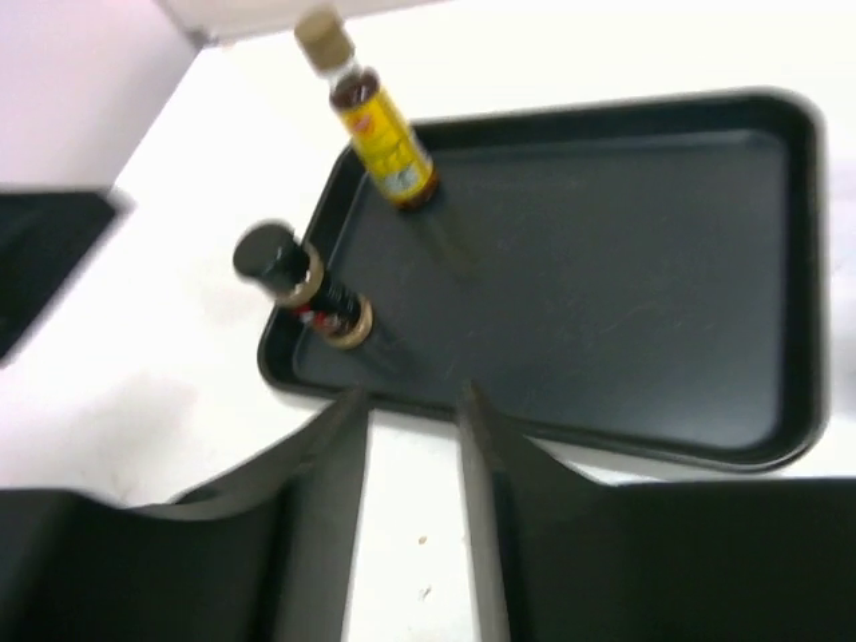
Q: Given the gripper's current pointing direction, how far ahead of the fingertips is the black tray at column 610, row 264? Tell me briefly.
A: 163 mm forward.
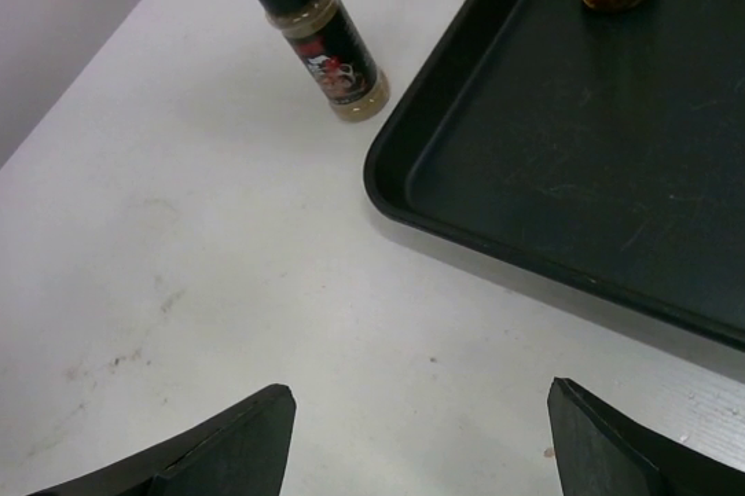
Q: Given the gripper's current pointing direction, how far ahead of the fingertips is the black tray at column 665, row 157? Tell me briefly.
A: 146 mm forward.
